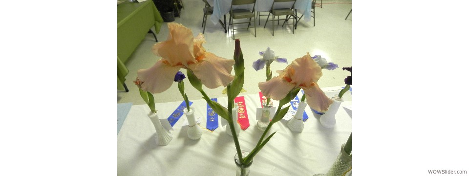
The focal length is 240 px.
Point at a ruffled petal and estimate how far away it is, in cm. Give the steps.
Pixel: (213, 71)
Endpoints: (187, 67), (234, 76)
Apparent size = √((234 − 187)² + (76 − 67)²) = 48 px
True size ≈ 7.3 cm
Depth = focal length × true size ÷ apparent size = 240 × 7.3 ÷ 48 = 36.5 cm
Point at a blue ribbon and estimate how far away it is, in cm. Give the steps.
Pixel: (211, 118)
Endpoints: (210, 99), (212, 130)
Apparent size = √((212 − 210)² + (130 − 99)²) = 31 px
True size ≈ 10.7 cm
Depth = focal length × true size ÷ apparent size = 240 × 10.7 ÷ 31 = 82.8 cm
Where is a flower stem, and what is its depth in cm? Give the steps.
Pixel: (234, 131)
Endpoints: (228, 101), (241, 164)
Apparent size = √((241 − 228)² + (164 − 101)²) = 64 px
True size ≈ 12.4 cm
Depth = focal length × true size ÷ apparent size = 240 × 12.4 ÷ 64 = 46.5 cm
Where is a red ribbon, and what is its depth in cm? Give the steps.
Pixel: (242, 113)
Endpoints: (239, 97), (245, 129)
Apparent size = √((245 − 239)² + (129 − 97)²) = 33 px
True size ≈ 11.1 cm
Depth = focal length × true size ÷ apparent size = 240 × 11.1 ÷ 33 = 80.7 cm
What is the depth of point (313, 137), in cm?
72.9
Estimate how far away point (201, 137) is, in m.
0.75
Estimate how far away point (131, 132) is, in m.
0.78
